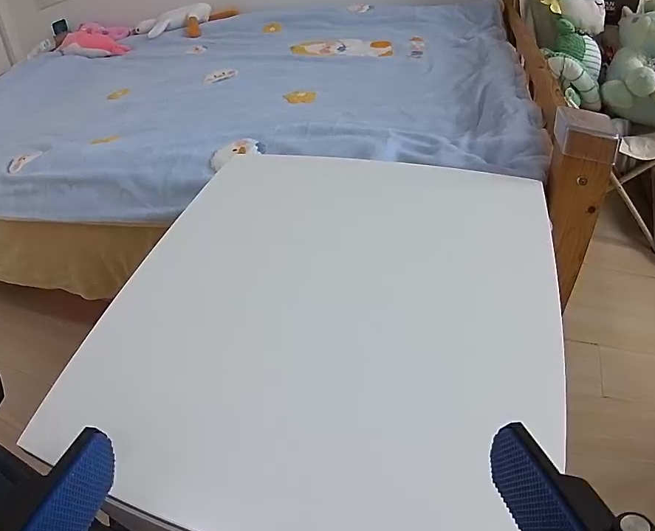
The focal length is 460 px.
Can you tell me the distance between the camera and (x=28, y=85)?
4.088 ft

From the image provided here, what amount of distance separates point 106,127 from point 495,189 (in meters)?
0.79

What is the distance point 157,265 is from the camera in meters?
0.38

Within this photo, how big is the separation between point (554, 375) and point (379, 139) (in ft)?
1.33

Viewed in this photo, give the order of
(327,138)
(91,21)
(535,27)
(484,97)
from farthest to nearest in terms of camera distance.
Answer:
1. (91,21)
2. (535,27)
3. (484,97)
4. (327,138)

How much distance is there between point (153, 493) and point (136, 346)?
11.9 cm

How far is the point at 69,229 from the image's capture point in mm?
720

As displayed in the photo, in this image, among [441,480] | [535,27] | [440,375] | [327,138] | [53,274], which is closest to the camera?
[441,480]

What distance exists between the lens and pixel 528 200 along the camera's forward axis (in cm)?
40.7

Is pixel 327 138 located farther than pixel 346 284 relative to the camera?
Yes

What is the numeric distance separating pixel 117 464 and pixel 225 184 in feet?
1.03

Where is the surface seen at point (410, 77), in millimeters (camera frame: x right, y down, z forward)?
(179, -402, 903)

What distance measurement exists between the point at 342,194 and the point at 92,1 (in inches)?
76.20

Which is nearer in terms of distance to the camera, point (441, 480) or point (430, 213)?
point (441, 480)

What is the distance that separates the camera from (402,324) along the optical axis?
306mm

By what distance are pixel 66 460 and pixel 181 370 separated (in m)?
0.21

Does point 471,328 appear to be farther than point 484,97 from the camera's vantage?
No

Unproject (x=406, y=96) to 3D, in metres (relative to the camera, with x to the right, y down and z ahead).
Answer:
(0.152, -0.324, 0.817)

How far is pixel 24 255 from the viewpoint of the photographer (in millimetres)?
828

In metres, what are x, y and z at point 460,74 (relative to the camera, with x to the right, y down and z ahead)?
(0.290, -0.417, 0.898)

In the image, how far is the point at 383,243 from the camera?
37.3 centimetres

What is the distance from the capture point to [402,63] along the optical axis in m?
0.98

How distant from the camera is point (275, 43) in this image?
1.21 metres
